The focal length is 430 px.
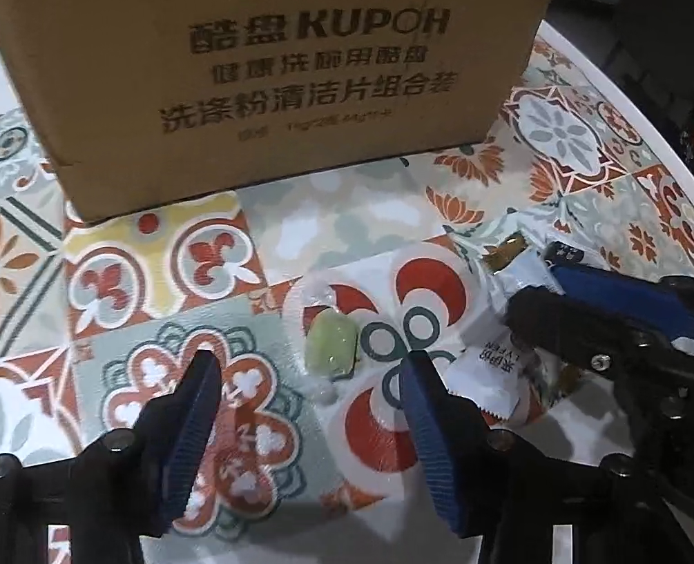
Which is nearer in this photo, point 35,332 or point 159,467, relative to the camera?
point 159,467

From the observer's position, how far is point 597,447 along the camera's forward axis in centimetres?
16.3

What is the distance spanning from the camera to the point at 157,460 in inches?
2.93

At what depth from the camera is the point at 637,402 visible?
0.246ft

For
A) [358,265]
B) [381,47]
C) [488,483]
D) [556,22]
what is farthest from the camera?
[556,22]

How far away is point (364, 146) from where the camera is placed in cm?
20.4

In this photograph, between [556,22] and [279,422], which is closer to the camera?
[279,422]

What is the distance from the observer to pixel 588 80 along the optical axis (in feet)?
1.045

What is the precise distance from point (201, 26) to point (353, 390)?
14.3 centimetres

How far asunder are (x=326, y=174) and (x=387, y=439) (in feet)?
0.430

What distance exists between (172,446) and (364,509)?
0.297 feet

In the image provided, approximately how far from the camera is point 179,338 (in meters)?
0.162

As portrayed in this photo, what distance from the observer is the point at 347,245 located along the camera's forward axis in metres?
0.194

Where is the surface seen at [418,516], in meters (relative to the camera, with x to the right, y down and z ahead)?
(0.028, 0.089, 0.143)

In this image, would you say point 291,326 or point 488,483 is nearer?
point 488,483

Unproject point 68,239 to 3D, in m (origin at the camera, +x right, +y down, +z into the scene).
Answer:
(-0.134, -0.019, 0.174)

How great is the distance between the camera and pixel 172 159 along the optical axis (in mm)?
164

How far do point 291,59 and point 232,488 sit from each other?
0.160m

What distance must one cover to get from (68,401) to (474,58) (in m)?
0.232

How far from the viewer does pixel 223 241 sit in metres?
0.186

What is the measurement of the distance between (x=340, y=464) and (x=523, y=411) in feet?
0.267

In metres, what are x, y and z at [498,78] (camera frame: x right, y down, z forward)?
(0.079, -0.101, 0.188)

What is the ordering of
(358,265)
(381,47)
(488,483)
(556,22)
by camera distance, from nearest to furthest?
(488,483), (381,47), (358,265), (556,22)
